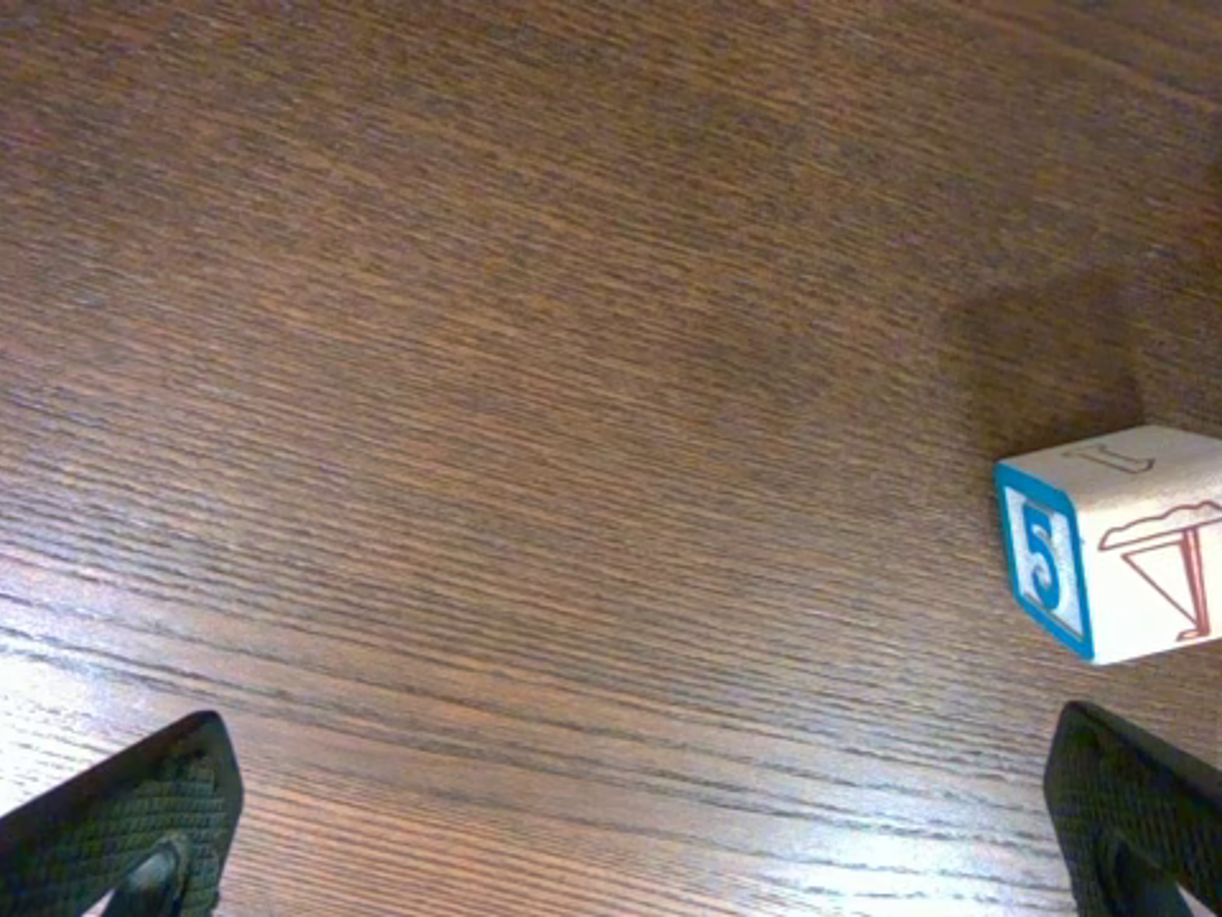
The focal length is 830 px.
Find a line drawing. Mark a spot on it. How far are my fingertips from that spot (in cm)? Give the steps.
Where the fingertips would meet: at (641, 752), depth ~ 9.5 cm
Line drawing: at (1159, 533), depth ~ 12.9 cm
Ahead = object depth - fingertip depth = 12.9 - 9.5 = 3.4 cm
Right of the fingertips ~ 8.1 cm
Down from the fingertips ~ -2.2 cm
Total distance = sqrt(ahead**2 + right**2 + down**2) = sqrt(3.4**2 + 8.1**2 + (-2.2)**2) = 9.1 cm
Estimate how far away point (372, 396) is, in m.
0.15
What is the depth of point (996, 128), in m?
0.15
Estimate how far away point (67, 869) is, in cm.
6.9
